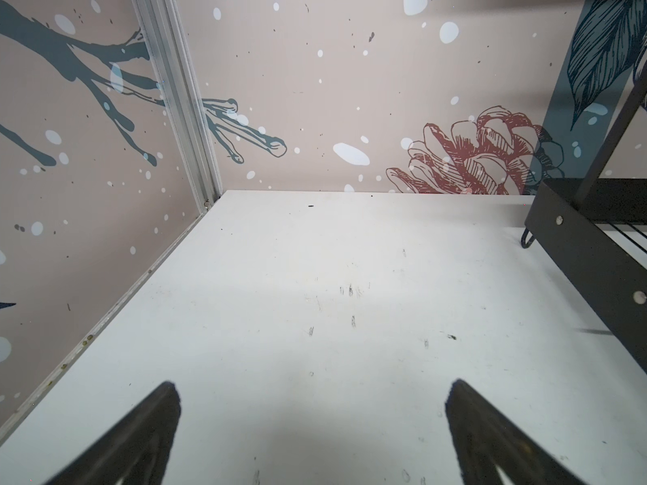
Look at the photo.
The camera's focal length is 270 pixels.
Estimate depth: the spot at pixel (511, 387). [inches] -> Somewhere near 8.2 in.
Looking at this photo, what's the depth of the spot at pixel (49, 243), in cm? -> Depth: 26.5 cm.
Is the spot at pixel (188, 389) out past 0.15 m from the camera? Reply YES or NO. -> YES
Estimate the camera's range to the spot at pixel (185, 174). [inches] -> About 18.6 in from the camera.
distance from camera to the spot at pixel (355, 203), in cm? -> 42.9 cm from the camera.
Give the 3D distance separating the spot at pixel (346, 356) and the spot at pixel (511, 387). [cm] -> I'd say 12.0 cm.
